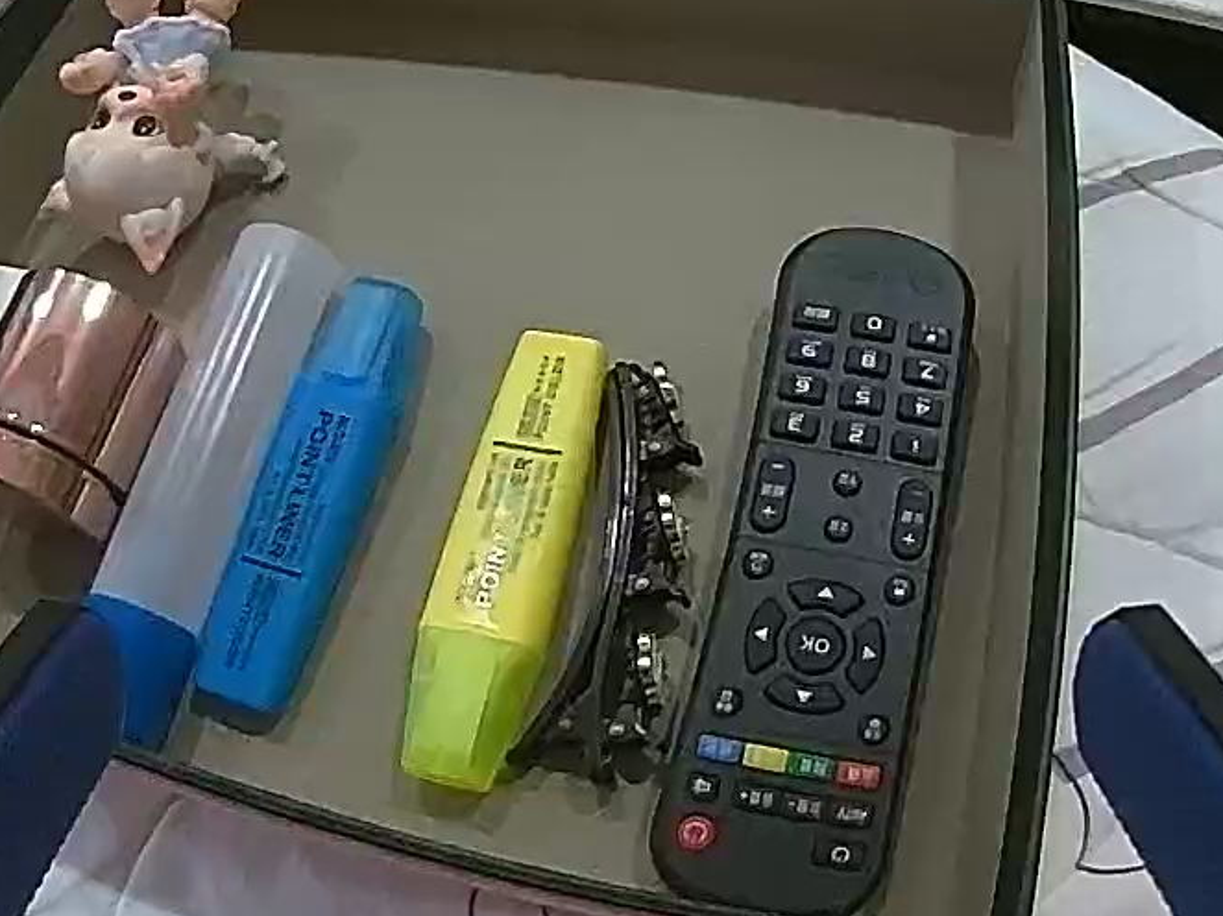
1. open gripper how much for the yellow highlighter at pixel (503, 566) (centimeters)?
2.6 centimeters.
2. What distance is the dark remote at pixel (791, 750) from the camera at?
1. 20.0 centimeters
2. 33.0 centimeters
1
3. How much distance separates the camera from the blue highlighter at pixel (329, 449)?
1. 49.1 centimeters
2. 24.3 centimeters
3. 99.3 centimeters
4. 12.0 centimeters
2
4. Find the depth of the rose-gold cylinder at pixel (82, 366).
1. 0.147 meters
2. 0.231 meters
2
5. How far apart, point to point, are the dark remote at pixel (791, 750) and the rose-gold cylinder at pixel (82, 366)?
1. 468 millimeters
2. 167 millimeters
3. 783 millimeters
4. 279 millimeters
2
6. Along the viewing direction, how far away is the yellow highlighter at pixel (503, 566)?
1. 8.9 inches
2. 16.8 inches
1
